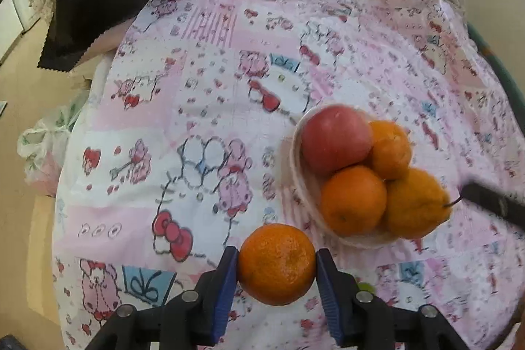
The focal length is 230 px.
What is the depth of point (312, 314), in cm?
21.9
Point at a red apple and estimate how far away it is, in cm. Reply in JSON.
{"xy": [335, 140], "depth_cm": 21.1}
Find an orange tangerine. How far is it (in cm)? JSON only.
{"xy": [276, 264], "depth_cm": 10.4}
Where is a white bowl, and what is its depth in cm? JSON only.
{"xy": [304, 196], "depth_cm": 23.2}
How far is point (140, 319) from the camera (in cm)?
6.6
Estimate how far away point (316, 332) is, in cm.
21.3
